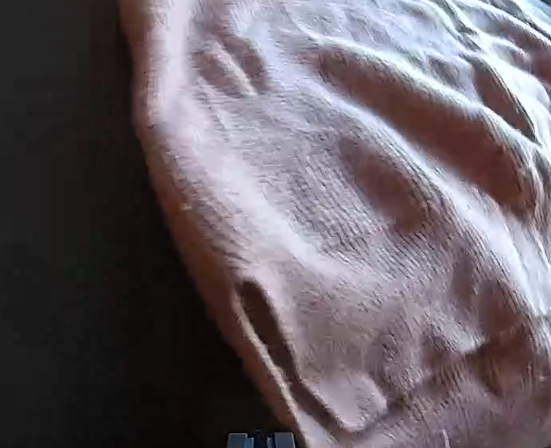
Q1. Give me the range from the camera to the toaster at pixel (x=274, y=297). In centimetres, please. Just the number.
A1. no toaster visible

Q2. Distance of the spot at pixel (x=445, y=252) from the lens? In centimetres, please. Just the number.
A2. 18.0

